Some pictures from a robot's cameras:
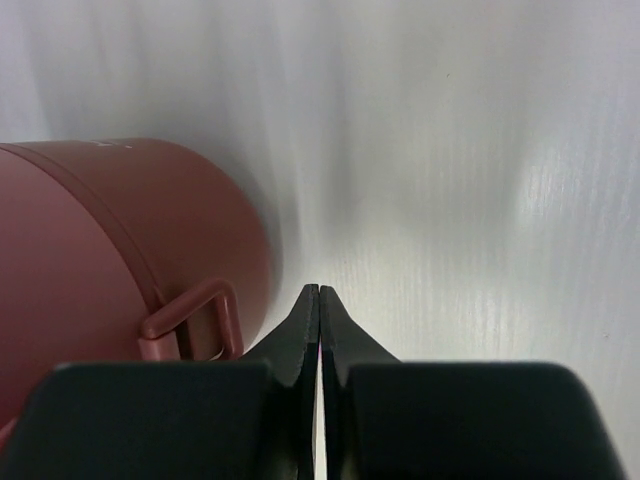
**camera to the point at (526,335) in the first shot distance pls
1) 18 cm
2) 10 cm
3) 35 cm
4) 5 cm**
1

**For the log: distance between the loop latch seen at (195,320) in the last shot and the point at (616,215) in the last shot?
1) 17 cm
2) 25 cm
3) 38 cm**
1

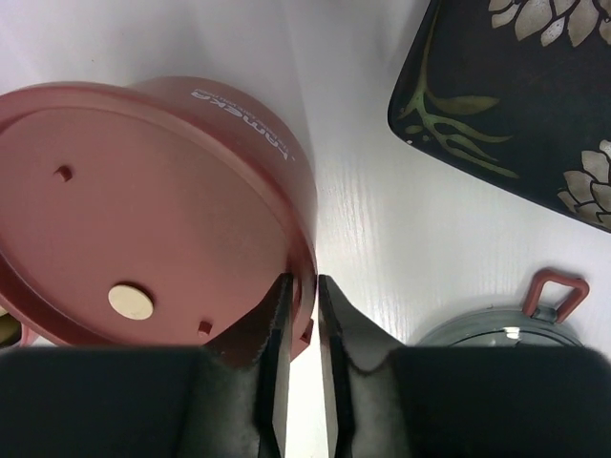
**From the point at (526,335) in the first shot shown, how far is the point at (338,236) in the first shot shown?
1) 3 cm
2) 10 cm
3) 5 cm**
2

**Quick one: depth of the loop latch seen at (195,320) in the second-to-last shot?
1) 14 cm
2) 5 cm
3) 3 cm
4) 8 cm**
1

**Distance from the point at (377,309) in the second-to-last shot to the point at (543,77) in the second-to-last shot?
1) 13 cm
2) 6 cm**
1

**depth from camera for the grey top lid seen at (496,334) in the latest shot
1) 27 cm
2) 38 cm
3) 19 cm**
1

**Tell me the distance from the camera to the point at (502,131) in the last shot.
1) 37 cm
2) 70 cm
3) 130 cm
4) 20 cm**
4

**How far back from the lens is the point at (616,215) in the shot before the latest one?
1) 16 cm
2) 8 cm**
1

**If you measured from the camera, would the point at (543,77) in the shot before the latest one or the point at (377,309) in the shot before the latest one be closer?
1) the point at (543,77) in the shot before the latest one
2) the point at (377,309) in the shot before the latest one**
1

